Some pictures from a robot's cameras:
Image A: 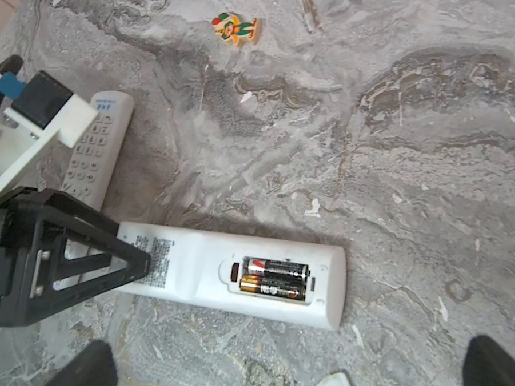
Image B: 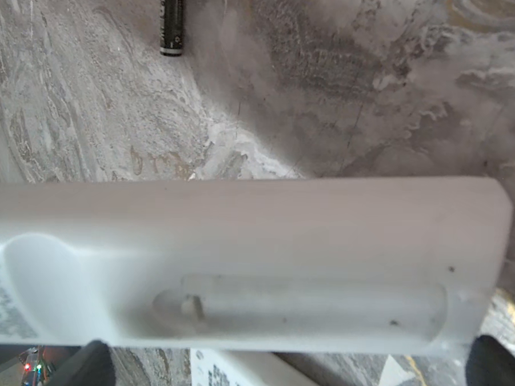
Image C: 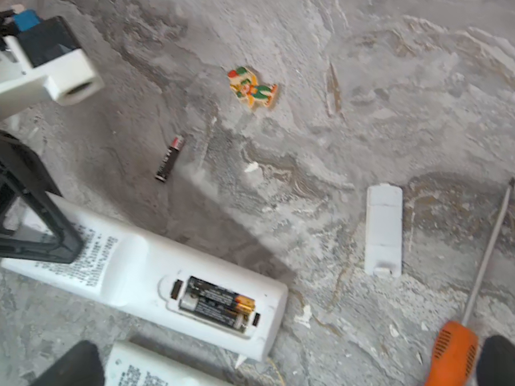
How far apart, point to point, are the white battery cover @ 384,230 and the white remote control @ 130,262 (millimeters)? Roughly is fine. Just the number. 174
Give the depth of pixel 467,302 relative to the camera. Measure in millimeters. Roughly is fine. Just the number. 244
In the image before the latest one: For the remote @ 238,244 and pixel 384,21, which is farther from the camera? pixel 384,21
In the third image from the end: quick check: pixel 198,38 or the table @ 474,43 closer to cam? table @ 474,43
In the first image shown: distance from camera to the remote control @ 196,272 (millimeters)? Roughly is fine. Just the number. 295
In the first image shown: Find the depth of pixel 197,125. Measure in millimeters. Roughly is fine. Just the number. 358
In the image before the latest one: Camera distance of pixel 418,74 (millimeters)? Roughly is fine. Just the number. 106
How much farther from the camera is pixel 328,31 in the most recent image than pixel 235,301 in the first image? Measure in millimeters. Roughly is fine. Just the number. 65
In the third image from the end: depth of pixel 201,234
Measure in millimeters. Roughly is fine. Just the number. 304
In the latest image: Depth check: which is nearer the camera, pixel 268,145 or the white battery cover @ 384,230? white battery cover @ 384,230
